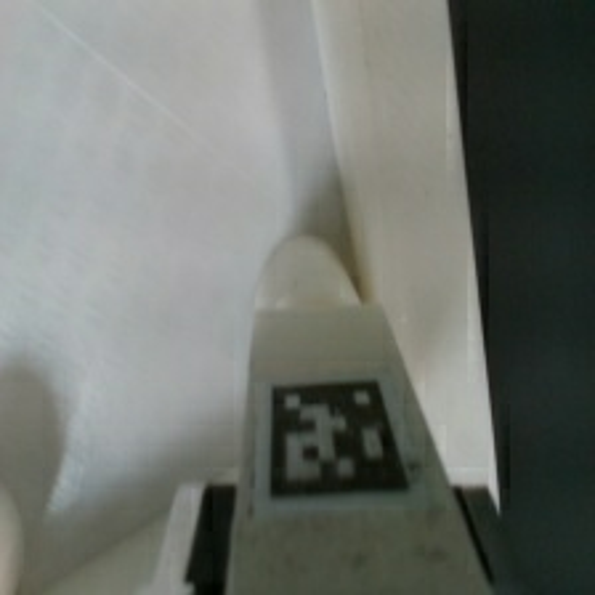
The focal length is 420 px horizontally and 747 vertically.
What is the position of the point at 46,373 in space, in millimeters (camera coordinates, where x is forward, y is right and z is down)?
(130, -79, 14)

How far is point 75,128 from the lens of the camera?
0.12m

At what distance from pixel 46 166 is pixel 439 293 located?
0.366ft

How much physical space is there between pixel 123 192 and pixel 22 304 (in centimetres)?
3.6

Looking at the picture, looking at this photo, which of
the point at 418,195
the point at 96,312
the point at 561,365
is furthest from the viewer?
the point at 561,365

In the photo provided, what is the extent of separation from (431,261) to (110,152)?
92 mm

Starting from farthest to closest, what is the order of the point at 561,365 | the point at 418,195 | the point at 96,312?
the point at 561,365 → the point at 96,312 → the point at 418,195

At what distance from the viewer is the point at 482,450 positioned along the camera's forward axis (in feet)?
0.41

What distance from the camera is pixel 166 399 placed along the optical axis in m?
0.14

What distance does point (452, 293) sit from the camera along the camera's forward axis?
11.4cm

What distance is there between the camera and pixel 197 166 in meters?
0.12

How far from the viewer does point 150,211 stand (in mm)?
125

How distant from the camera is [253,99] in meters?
0.12

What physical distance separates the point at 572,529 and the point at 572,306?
5.6 centimetres

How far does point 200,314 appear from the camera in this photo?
0.436ft

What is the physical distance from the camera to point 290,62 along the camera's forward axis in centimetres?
12.2

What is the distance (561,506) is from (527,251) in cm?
6.5

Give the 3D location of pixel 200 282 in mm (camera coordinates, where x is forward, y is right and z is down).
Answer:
(131, -32, -2)

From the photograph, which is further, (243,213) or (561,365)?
(561,365)

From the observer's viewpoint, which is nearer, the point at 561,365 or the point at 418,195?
the point at 418,195

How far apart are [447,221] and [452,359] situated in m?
0.02

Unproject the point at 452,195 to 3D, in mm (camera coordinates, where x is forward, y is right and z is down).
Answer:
(109, 39, -14)
